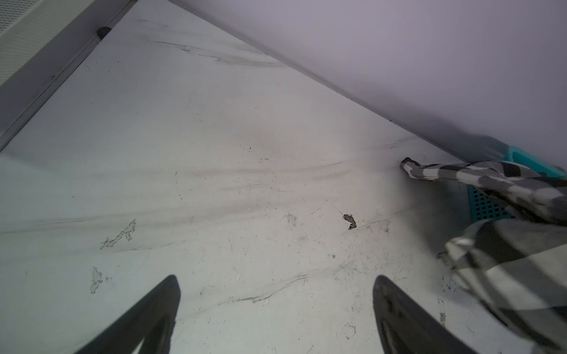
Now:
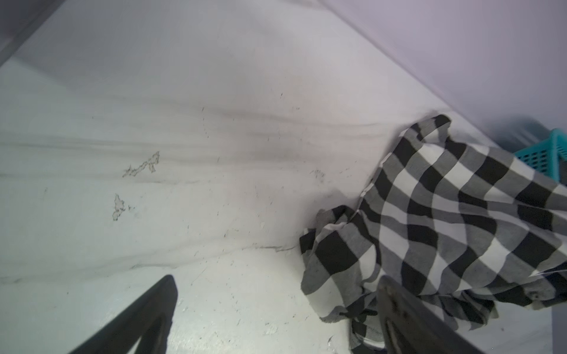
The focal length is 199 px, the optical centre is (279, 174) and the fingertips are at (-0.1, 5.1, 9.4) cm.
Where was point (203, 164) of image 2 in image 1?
[178, 225]
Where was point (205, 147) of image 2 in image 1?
[179, 208]
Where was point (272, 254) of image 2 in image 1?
[249, 306]
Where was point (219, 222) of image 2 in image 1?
[195, 281]
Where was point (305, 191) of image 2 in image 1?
[279, 236]
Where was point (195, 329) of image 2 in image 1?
out of view
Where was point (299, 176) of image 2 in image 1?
[272, 223]
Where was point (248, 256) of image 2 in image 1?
[225, 311]
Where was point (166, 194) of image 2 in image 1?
[142, 259]
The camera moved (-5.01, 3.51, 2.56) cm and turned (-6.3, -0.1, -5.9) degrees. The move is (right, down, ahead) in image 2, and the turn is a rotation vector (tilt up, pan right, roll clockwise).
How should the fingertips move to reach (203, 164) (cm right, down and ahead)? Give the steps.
In image 1: (178, 225)
Lens distortion: small, but non-square pixels can throw off triangulation
Estimated depth ≈ 27.4 cm
Right of the camera = (x - centre x) · depth / focal length = (203 - 279) · 27.4 / 199 = -10.5 cm
Down from the camera = (y - centre y) · depth / focal length = (164 - 174) · 27.4 / 199 = -1.4 cm
From the fingertips = (right, down, depth) - fingertips = (-10.5, -1.4, 27.4) - (-0.1, 5.1, 9.4) = (-10.4, -6.5, 18.0) cm
Between the fingers? no
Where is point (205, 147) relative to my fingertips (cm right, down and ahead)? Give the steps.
In image 1: (179, 208)
Lens distortion: small, but non-square pixels can throw off triangulation
Estimated depth ≈ 27.8 cm
Right of the camera ≈ -10.4 cm
Down from the camera ≈ -3.6 cm
From the fingertips = (right, down, depth) - fingertips = (-10.4, -3.6, 27.8) - (-0.1, 5.1, 9.4) = (-10.3, -8.7, 18.4) cm
Between the fingers? no
